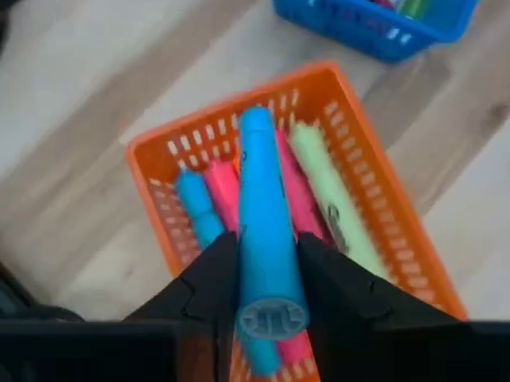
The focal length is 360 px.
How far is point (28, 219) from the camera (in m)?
0.226
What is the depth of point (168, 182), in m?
0.210
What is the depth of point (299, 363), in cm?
19.3
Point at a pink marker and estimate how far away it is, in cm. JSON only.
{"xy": [219, 173], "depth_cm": 20.2}
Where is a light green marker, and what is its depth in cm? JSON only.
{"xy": [342, 219], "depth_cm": 18.3}
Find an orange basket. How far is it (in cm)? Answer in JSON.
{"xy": [311, 97], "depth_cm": 19.5}
